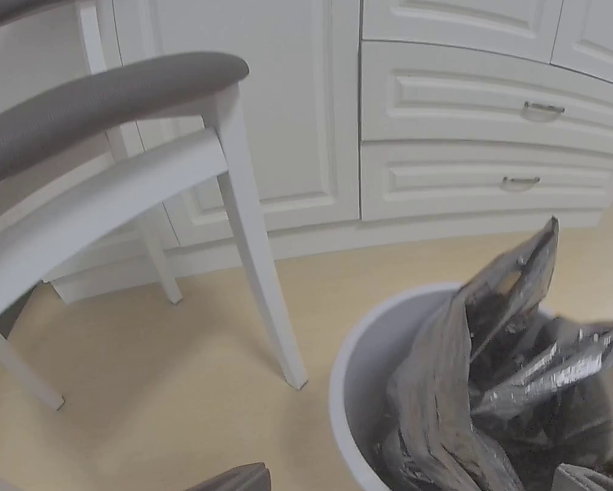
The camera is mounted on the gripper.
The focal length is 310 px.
Q: Work out which of the spot at x=140, y=276 and the spot at x=264, y=128 is closer to the camera.
A: The spot at x=264, y=128.
Q: how far is the spot at x=453, y=240 from the spot at x=264, y=128 in real life
A: Estimated: 51.0 centimeters.
Q: distance camera the spot at x=453, y=240
A: Somewhere near 74.2 centimeters.
Q: the depth at the spot at x=191, y=92?
A: Approximately 21.4 centimeters.
Q: Depth estimate for the spot at x=180, y=150, please.
A: Roughly 24.6 centimeters.
Q: For this image, determine the depth of the spot at x=581, y=132.
A: Estimated at 55.8 centimeters.
